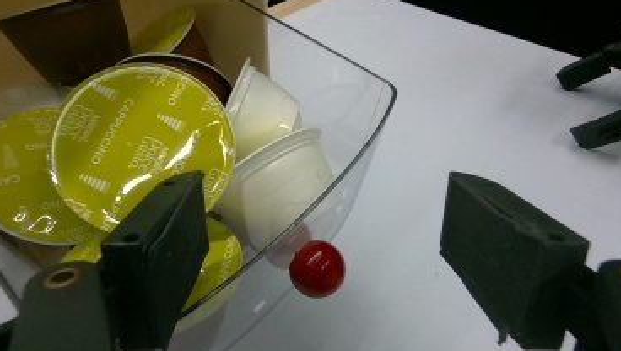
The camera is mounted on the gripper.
1. Depth to point 552,343, please. Reply in plain English.
Close to 7.2 cm.
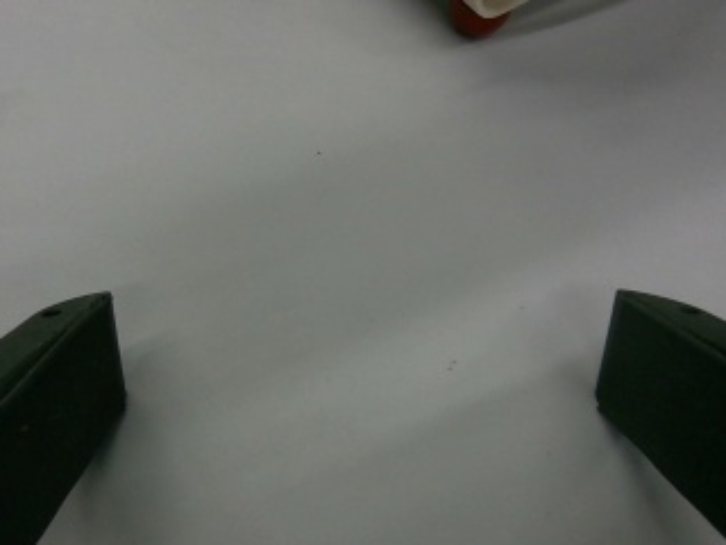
2. Depth to point 257,32, please. Reply in plain English.
Close to 14.3 cm.
